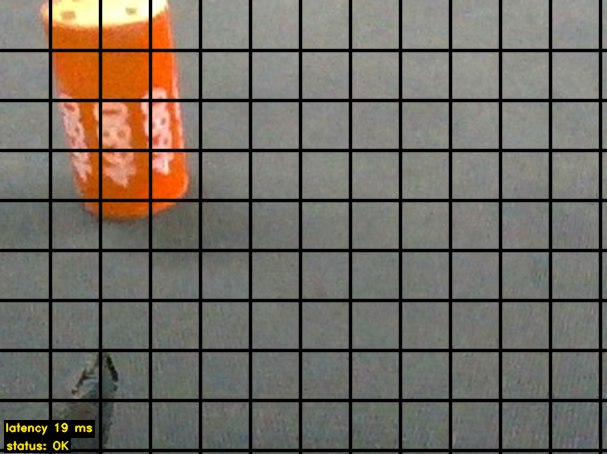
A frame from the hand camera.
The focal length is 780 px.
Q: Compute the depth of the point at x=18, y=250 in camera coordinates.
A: 30 centimetres
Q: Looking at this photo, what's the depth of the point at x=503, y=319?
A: 27 centimetres
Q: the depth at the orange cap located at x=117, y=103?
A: 29 centimetres
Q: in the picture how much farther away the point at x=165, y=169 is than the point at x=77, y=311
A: 5 centimetres
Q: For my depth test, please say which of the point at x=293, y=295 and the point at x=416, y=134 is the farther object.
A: the point at x=416, y=134
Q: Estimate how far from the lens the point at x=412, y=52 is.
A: 50 centimetres
